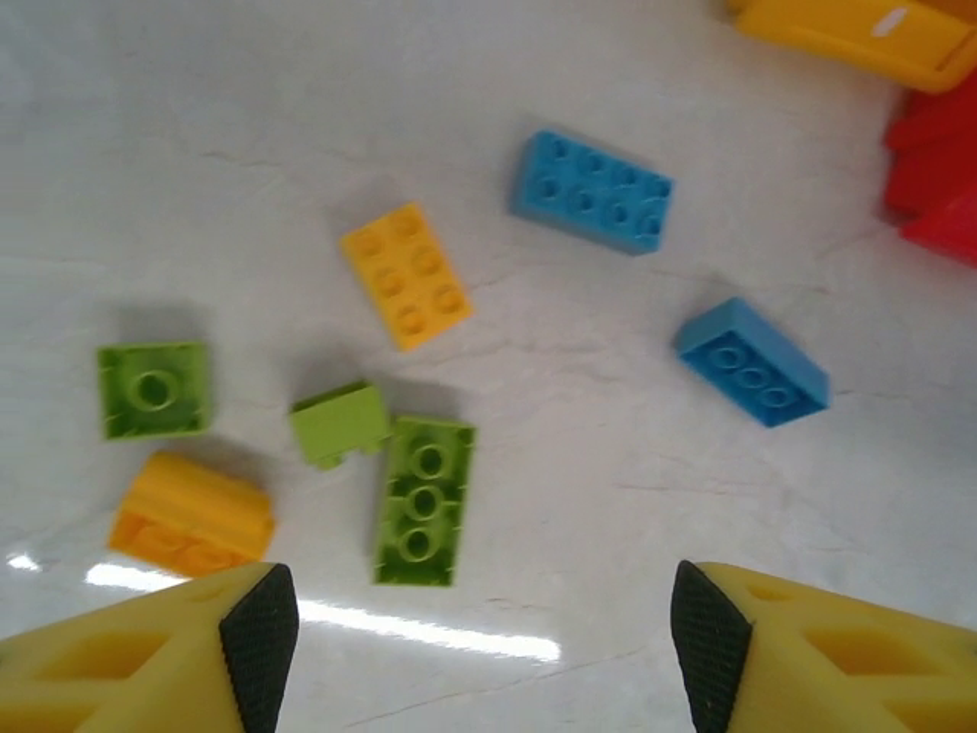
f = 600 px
(1) So in this frame, is the long green brick at pixel (423, 498) off to the right or the left of the gripper?
(A) left
(B) right
Solution: A
(2) Is the gripper's aim within 5 centimeters of the yellow-orange brick at pixel (408, 275)?
(A) No
(B) Yes
Solution: B
(3) If we drive the gripper forward 22 centimeters, do the fingertips stop short of the point where they'd be even with the long green brick at pixel (423, 498)?
(A) No
(B) Yes
Solution: A
(4) Which vertical direction in the frame gets the long green brick at pixel (423, 498) over to the yellow-orange brick at pixel (408, 275)?
(A) up
(B) down
Solution: A
